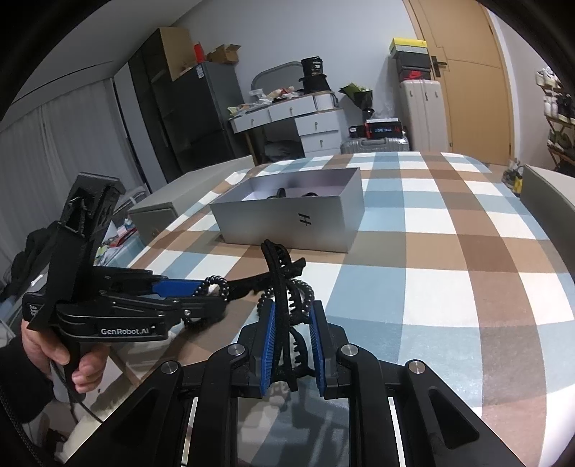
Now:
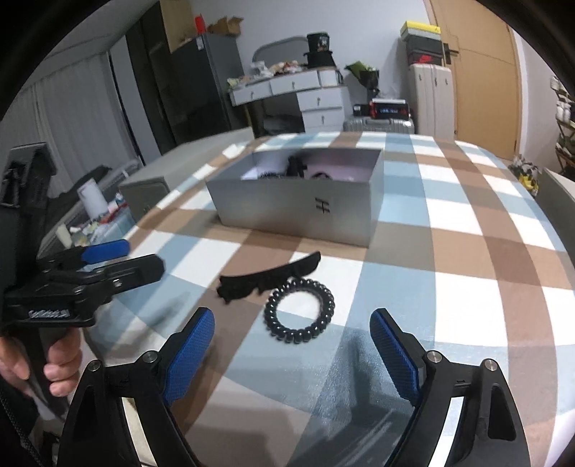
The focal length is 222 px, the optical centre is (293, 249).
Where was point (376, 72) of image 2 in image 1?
[369, 92]
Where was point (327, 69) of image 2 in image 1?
[322, 93]
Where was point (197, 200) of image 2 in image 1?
[203, 223]
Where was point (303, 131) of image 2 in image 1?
[302, 156]
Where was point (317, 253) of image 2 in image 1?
[302, 259]
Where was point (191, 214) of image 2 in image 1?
[198, 235]
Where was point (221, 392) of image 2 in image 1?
hidden
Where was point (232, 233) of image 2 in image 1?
[233, 248]
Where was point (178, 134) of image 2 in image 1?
[182, 161]
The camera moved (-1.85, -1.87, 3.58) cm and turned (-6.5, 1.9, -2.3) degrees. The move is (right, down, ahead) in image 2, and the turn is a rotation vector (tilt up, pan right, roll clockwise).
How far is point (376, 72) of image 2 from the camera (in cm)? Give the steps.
In image 1: (369, 92)
Lens distortion: too large to triangulate
Depth ~ 124.2 cm
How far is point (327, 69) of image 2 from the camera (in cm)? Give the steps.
In image 1: (322, 93)
Lens distortion: too large to triangulate
Depth ~ 121.3 cm
